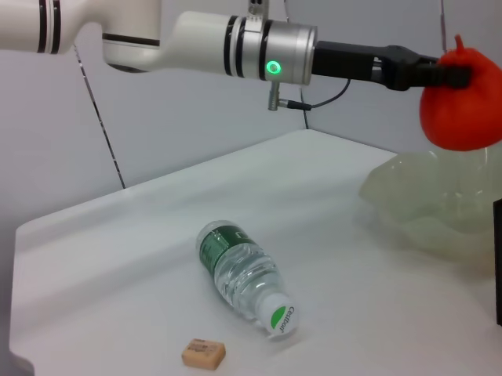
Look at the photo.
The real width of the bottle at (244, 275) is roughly 6.0 centimeters.
